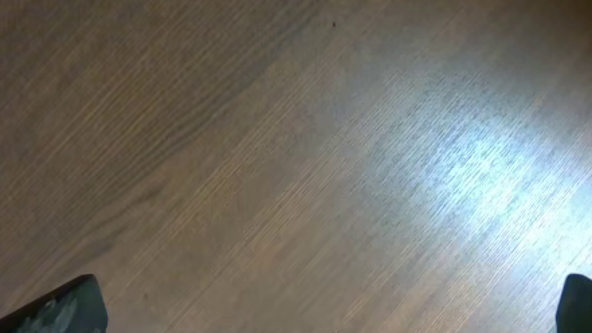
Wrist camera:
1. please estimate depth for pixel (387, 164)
13.6 in
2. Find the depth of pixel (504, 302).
15.9 in
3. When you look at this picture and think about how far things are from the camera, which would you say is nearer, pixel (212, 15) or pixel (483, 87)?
Pixel (212, 15)
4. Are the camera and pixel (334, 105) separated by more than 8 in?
Yes
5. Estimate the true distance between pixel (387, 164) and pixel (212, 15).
6.7 in
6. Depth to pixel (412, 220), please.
14.2 in
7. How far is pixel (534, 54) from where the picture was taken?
13.6 in
